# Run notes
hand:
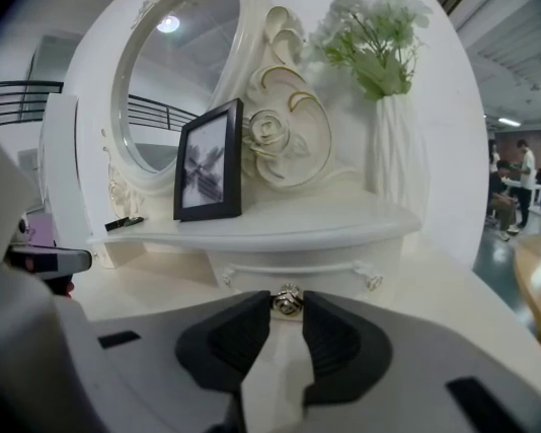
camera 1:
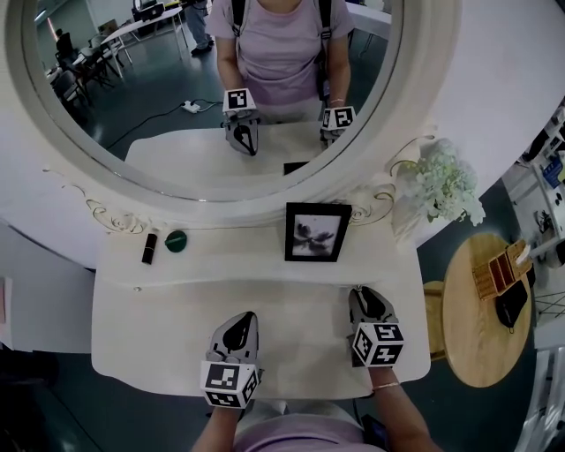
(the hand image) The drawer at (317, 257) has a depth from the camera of 4 inches.
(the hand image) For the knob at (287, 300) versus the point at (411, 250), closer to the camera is the knob at (287, 300).
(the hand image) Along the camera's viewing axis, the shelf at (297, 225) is 4 inches out.
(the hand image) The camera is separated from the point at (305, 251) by 4 inches.
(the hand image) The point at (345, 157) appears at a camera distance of 7 inches.
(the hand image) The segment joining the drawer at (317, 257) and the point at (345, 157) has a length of 6 inches.
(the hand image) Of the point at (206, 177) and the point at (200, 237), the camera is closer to the point at (200, 237).
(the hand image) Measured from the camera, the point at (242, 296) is 4 inches away.
